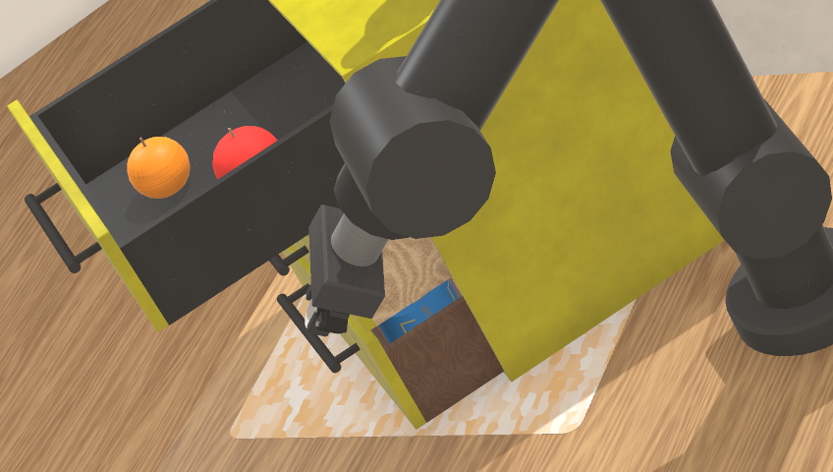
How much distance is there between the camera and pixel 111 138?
2.71 meters

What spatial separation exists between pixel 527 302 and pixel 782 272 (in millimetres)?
263

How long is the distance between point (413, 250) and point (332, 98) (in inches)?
7.53

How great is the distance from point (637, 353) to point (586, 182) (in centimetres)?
16.9

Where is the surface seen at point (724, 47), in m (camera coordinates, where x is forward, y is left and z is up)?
(2.356, -0.262, 0.160)

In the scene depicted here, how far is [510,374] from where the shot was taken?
264.6cm

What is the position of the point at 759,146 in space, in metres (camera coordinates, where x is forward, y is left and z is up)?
(2.400, -0.298, 0.078)

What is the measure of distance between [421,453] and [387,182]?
1.632 ft

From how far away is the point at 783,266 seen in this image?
2.48 m

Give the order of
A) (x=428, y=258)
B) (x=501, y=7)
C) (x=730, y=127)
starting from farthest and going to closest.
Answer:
(x=428, y=258)
(x=730, y=127)
(x=501, y=7)

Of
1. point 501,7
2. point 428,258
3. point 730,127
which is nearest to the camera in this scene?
point 501,7

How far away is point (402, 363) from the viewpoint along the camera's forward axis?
2606 mm

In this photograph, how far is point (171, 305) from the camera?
2.48 metres

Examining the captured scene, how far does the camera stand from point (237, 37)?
272.1 cm

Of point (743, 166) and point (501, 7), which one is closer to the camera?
point (501, 7)

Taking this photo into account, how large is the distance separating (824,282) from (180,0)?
3071 millimetres

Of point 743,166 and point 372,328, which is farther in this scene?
point 372,328

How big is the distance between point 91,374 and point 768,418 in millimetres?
2282

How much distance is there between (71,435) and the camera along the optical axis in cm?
447.5

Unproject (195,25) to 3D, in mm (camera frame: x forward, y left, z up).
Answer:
(2697, 215, 205)

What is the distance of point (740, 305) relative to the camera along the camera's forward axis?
254.0cm

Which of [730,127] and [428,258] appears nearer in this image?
[730,127]

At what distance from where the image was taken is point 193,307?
2.49 metres
